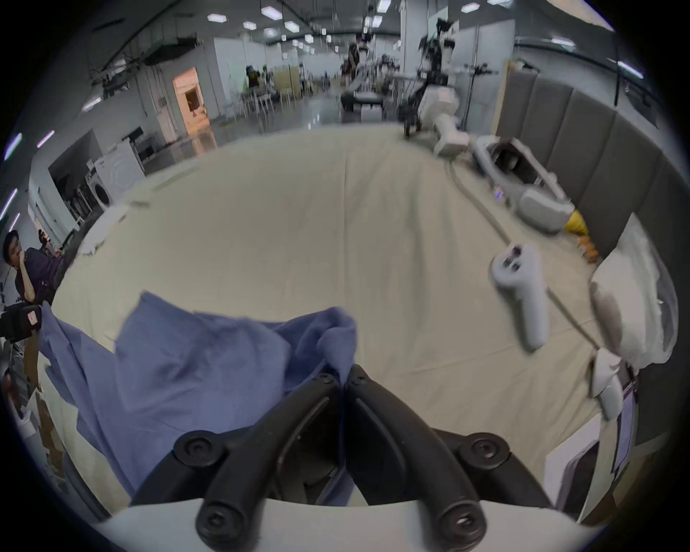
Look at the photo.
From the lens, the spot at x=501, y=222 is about 26 cm away.
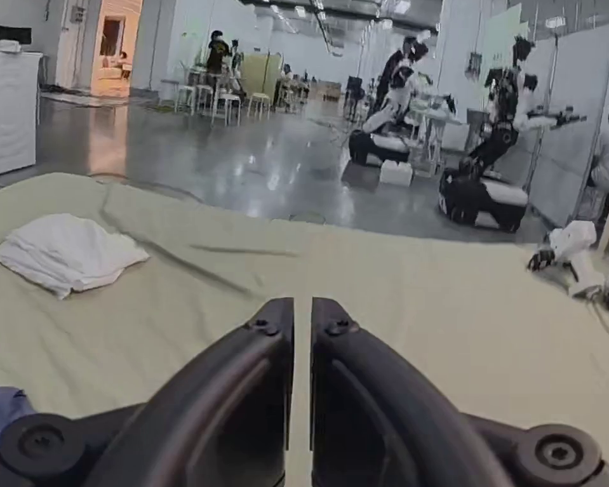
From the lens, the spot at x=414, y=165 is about 395 cm away.
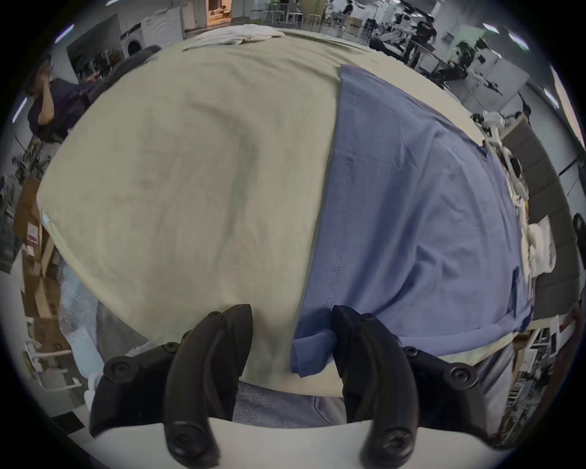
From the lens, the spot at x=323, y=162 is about 14 cm away.
